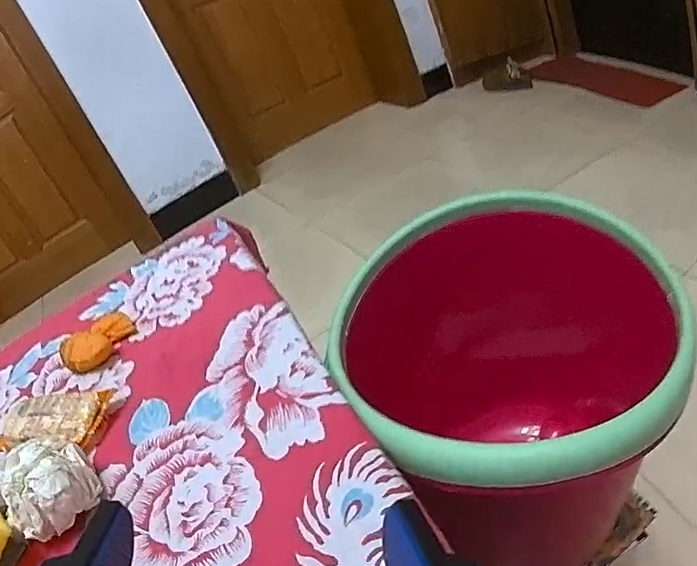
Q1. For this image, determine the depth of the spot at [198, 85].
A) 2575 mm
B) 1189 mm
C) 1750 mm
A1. C) 1750 mm

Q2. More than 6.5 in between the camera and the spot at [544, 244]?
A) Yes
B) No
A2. A) Yes

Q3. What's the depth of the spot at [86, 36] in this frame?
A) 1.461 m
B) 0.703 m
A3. A) 1.461 m

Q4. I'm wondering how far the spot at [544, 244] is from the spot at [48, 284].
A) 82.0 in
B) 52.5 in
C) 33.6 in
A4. A) 82.0 in

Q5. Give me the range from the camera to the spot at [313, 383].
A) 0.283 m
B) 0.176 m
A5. A) 0.283 m

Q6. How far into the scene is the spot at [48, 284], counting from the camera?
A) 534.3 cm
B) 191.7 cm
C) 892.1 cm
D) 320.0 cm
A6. B) 191.7 cm

